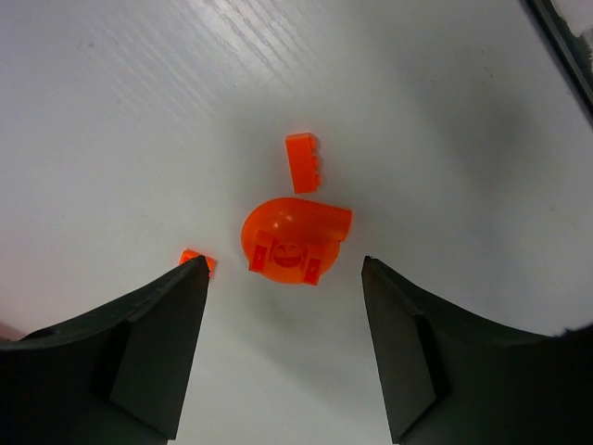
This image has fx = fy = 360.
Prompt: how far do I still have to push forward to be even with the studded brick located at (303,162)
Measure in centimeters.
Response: 3.4 centimeters.

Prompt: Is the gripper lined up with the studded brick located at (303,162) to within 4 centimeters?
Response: yes

